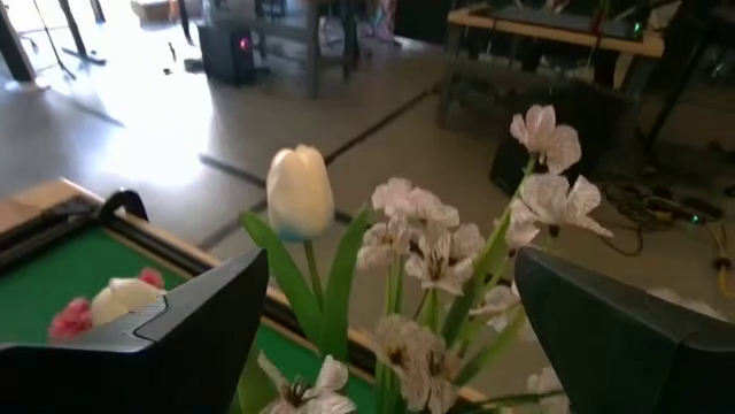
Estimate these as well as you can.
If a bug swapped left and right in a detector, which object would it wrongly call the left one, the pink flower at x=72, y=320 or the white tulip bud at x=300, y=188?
the white tulip bud
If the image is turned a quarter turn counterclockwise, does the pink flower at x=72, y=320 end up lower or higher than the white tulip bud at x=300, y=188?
lower
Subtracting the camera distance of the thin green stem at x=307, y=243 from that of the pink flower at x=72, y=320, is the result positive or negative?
positive
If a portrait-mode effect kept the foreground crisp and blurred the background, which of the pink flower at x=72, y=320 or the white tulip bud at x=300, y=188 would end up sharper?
the white tulip bud
